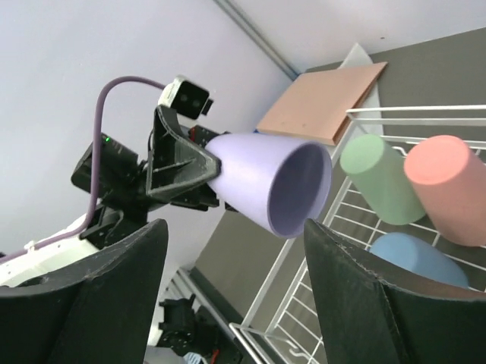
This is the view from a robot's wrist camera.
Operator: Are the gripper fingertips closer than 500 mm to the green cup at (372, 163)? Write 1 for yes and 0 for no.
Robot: 1
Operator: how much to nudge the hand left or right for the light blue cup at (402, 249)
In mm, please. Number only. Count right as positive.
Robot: +167
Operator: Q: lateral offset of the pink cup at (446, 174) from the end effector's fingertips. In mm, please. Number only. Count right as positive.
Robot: +200
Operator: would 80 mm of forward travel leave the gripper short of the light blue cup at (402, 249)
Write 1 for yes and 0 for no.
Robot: 0
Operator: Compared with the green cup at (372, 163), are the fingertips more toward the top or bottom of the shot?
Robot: bottom
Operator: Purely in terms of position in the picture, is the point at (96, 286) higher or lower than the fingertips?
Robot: lower
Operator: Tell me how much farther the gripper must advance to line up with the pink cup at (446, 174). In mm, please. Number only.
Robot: 109
